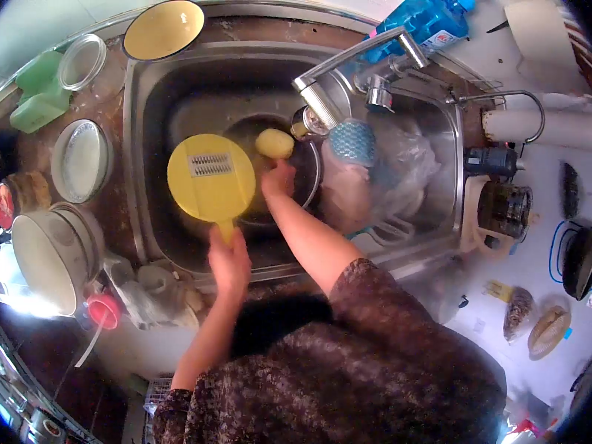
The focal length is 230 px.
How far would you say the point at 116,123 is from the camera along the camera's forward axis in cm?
25.6

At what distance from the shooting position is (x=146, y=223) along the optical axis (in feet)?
1.023

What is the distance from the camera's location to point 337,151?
417 mm

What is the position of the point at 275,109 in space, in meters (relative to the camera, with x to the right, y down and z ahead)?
(-0.043, -0.242, 0.448)

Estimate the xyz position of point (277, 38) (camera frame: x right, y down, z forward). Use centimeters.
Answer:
(-2.8, -32.6, 30.7)

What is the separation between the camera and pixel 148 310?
0.291m

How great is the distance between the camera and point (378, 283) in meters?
0.240

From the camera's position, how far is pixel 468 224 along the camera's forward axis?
0.527m

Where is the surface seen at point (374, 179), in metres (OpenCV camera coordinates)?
(0.184, -0.099, 0.504)

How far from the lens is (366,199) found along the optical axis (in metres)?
0.430

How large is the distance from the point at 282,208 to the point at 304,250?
84 millimetres

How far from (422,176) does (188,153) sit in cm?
50.4

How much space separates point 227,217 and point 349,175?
0.230 meters

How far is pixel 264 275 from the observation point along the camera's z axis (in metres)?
0.401

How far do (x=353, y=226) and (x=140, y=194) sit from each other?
39.1 centimetres

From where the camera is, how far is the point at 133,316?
28.9cm
